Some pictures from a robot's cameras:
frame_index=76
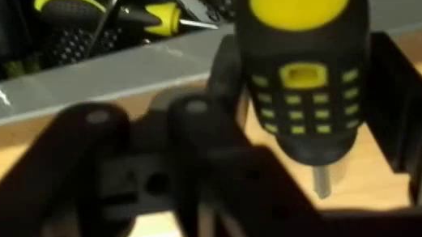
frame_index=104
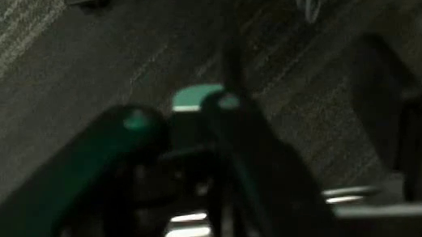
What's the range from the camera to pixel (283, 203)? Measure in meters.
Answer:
Around 0.090m.
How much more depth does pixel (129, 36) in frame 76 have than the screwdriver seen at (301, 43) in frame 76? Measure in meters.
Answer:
Around 0.236m.
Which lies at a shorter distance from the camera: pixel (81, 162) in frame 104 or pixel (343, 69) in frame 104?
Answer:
Pixel (81, 162) in frame 104.
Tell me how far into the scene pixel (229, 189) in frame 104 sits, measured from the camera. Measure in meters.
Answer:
Around 0.094m.
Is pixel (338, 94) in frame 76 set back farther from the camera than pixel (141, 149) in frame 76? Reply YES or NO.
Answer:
YES.
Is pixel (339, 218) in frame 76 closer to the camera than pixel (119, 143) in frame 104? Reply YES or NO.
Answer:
YES.
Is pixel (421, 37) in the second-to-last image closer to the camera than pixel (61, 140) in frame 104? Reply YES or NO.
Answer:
YES.
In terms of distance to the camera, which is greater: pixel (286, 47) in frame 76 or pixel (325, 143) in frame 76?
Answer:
Pixel (325, 143) in frame 76.
